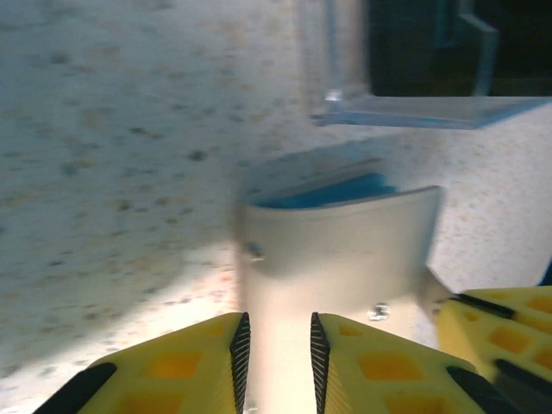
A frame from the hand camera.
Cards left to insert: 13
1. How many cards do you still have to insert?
13 cards
2. Estimate how far from the lens point [328, 195] is.
12.5 centimetres
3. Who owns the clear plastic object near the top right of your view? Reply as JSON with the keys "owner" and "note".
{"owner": null, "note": "The photo can't show who owns it."}
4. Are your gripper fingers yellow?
Yes, your gripper fingers are yellow.
5. In terms of distance to the camera, which is greater: point [158, 191] or the card holder at pixel [345, 250]?
the card holder at pixel [345, 250]
6. What distance is the teal credit card at pixel [331, 191] from the camera at?
12.7 centimetres
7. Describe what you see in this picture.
Yellow gripper fingers reach toward a pale holder with something blue tucked inside it, against a speckled surface with a clear plastic object above.
